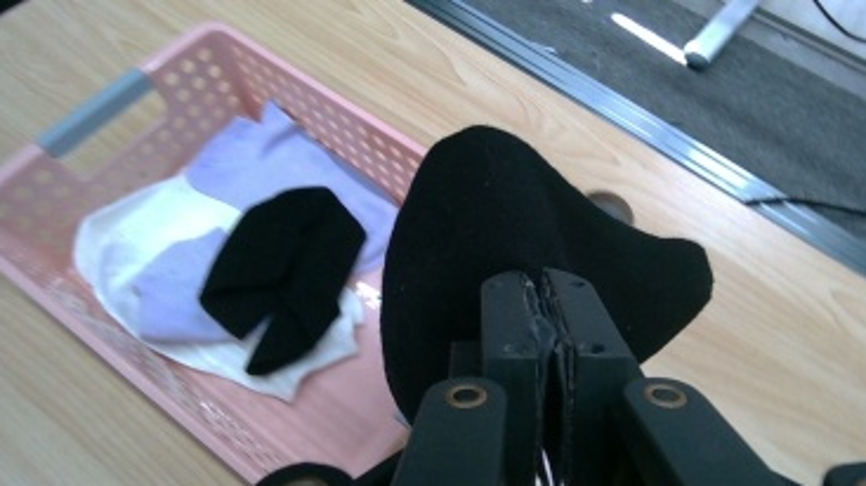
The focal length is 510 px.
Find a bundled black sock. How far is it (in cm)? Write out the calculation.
Position in the image: (281, 267)
Opposite edges: (223, 327), (353, 217)
Span in pixels = sqrt((353 - 223)^2 + (327 - 217)^2) = 170 px
Real span: about 11.7 cm
Depth = focal length * real span / span in pixels = 510 * 11.7 / 170 = 35.1 cm
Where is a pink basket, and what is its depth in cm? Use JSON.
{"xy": [211, 76], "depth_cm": 38.3}
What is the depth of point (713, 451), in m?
0.06
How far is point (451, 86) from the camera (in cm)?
45.8
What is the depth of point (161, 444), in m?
0.33
